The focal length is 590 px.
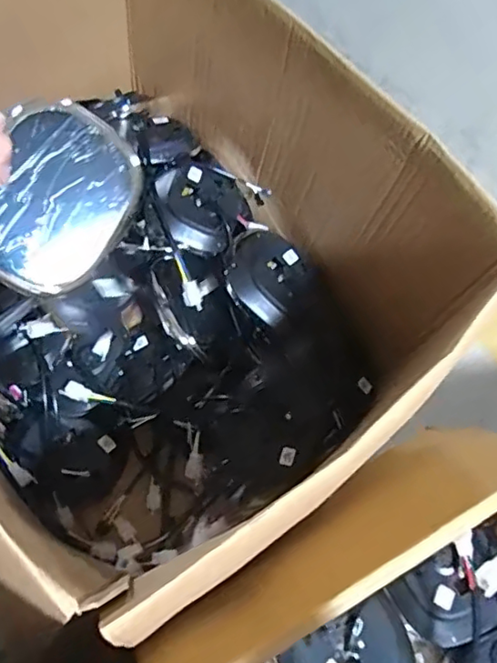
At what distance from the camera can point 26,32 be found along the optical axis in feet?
2.174

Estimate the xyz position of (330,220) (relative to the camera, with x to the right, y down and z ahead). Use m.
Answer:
(0.098, -0.139, 0.736)

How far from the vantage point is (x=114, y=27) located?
0.716 m

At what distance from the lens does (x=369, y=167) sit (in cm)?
63.0

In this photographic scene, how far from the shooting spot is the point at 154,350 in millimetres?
769

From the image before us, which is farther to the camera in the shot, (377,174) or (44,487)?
(44,487)

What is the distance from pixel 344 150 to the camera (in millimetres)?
652

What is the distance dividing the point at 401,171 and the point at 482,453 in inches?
11.16

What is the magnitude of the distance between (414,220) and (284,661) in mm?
482

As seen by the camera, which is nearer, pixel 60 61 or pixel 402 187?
pixel 402 187

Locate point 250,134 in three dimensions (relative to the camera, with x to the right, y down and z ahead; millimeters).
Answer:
(0, -260, 762)

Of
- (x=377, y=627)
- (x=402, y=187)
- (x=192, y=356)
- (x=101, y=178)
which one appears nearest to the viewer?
(x=101, y=178)

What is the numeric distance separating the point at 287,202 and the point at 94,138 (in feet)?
1.285

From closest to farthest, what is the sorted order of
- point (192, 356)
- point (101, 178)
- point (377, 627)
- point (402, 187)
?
point (101, 178), point (402, 187), point (377, 627), point (192, 356)

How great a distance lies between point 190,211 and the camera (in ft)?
2.434

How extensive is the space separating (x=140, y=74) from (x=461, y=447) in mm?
619

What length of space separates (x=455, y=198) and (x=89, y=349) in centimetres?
45.0

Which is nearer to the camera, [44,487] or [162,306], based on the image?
[44,487]

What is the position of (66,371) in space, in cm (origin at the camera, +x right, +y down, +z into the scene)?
(-22.9, 4.8, 72.3)

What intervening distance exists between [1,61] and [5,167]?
0.383 m

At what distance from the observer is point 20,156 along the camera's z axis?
1.334ft

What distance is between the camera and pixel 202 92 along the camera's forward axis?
2.534 ft

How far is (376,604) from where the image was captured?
2.213ft
